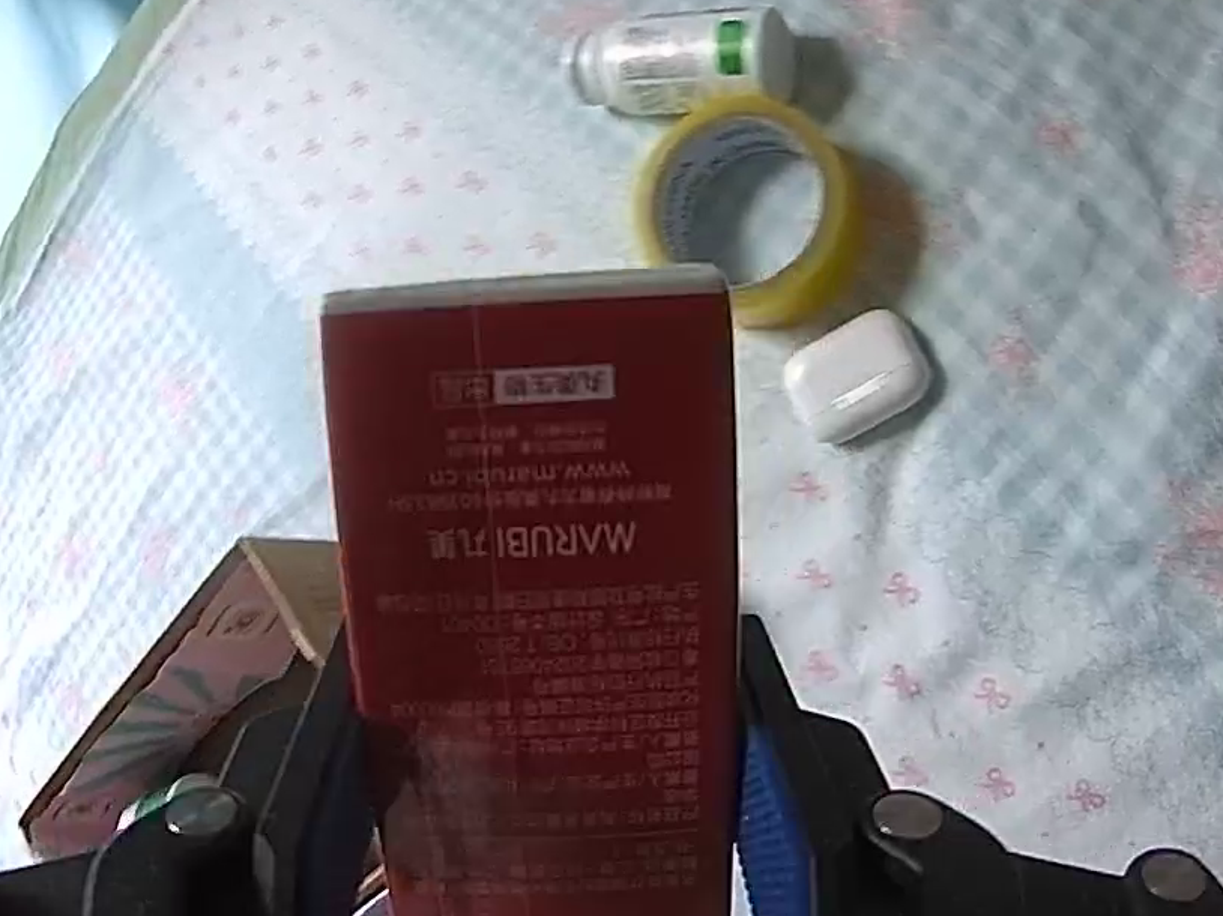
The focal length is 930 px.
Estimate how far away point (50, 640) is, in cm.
64.9
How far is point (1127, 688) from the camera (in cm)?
29.7
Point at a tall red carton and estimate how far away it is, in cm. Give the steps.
Pixel: (538, 583)
Endpoints: (353, 687), (735, 664)
Size in the image = √((735 - 353)² + (687 - 664)²) = 383 px
True size ≈ 4.2 cm
Depth = focal length × true size / size in the image = 930 × 4.2 / 383 = 10.2 cm
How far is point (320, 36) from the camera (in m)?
0.577
